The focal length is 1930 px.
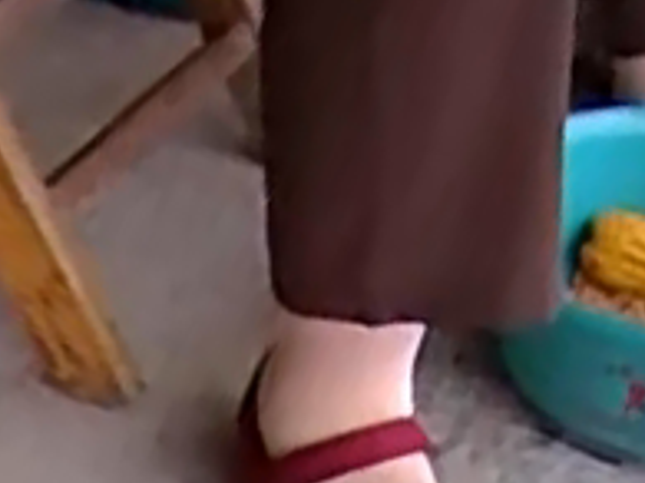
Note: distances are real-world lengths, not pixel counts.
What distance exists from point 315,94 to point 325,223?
64 mm

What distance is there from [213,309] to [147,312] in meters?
0.063

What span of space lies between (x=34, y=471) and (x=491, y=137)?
0.331 meters

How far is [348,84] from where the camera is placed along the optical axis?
89.4 cm

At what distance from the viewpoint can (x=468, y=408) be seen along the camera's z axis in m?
1.179

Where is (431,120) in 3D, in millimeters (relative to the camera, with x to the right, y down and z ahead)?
(52, -57, 916)

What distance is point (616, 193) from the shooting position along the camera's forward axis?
1292 mm

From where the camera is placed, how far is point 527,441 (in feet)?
3.751

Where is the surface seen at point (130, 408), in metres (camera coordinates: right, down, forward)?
(-0.112, 0.098, 1.127)

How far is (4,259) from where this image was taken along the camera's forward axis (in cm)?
114.0

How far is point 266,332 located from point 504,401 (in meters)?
0.173

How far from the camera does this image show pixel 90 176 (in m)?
1.149

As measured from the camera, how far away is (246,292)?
1284 millimetres

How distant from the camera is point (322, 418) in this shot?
0.999 m

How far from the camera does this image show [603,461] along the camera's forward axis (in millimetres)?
1132

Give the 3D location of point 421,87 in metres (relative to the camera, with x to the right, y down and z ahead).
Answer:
(0.046, -0.072, 0.904)

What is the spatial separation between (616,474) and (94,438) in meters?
0.306

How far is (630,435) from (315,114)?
1.060ft
